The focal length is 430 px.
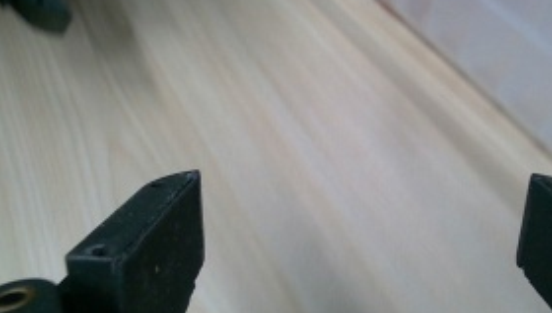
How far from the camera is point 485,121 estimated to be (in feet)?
0.605

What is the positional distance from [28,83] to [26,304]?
0.681 feet

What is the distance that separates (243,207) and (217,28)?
0.373 ft

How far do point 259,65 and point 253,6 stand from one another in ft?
0.158

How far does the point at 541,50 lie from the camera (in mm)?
140

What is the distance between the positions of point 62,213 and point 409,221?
146mm

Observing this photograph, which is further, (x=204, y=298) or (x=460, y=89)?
(x=460, y=89)

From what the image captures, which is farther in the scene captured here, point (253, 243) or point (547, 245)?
point (253, 243)

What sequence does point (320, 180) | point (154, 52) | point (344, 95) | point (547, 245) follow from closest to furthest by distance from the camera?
point (547, 245) < point (320, 180) < point (344, 95) < point (154, 52)

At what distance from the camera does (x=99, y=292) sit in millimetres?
65

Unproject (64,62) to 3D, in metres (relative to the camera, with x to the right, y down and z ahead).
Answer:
(-0.114, -0.051, 0.244)

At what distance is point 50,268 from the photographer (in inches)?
6.98

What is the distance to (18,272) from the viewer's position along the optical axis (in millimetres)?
178

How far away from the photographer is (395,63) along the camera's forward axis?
21.0 cm

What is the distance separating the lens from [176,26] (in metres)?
0.249

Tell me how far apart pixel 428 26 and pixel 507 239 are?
0.349ft

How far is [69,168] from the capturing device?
20.3 centimetres

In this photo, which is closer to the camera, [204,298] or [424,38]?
[204,298]

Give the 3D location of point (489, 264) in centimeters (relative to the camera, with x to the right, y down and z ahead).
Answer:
(7.9, 4.0, 15.0)

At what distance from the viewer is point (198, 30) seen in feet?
0.801

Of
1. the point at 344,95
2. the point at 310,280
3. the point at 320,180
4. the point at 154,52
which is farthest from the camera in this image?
the point at 154,52

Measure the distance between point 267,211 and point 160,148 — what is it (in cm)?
6.1

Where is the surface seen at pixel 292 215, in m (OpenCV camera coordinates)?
(0.007, 0.024, 0.174)
